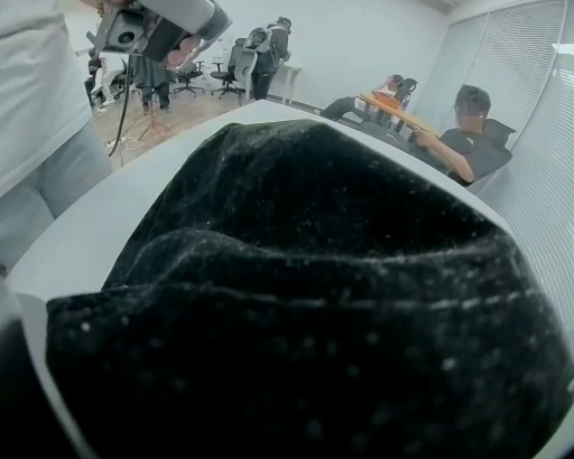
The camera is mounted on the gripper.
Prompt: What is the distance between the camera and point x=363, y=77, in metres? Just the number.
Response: 2.046

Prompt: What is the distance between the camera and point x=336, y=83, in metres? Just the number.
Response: 2.260

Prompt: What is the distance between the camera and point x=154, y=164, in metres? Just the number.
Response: 0.187

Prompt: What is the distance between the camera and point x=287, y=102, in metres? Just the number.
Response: 2.744

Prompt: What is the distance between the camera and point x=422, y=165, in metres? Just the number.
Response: 0.391

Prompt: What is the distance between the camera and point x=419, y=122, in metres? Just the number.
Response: 1.141

